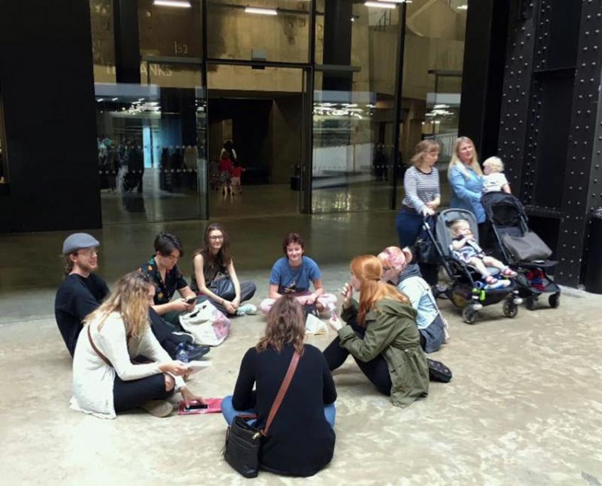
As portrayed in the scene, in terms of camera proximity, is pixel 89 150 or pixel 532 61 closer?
pixel 532 61

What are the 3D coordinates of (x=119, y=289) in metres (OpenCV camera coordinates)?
(-1.09, 0.28, 3.38)

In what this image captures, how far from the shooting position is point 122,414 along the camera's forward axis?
363 centimetres

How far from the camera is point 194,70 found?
12.1m

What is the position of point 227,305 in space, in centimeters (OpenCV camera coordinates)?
(-70, 60, 536)

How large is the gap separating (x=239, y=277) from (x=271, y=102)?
17181 millimetres

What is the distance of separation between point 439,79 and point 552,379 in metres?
12.6

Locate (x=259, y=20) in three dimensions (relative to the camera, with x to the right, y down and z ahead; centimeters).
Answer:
(-101, -540, 1361)

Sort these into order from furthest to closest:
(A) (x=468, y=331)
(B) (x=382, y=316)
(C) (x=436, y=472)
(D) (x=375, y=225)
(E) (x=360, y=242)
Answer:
(D) (x=375, y=225) > (E) (x=360, y=242) > (A) (x=468, y=331) > (B) (x=382, y=316) > (C) (x=436, y=472)

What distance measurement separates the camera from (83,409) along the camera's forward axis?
362 cm

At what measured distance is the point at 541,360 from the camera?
4637mm

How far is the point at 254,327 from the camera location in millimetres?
5379

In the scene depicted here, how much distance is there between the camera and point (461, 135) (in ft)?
27.4

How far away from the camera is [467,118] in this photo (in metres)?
8.22

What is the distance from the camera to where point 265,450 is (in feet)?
9.57

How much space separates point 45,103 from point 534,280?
28.3 ft

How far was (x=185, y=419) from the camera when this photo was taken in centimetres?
360

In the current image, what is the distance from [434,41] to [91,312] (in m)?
13.9

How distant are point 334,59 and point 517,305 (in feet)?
32.0

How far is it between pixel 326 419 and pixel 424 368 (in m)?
1.15

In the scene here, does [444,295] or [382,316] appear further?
[444,295]

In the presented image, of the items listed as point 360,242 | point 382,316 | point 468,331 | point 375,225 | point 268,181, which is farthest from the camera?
point 268,181

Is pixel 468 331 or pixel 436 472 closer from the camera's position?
pixel 436 472
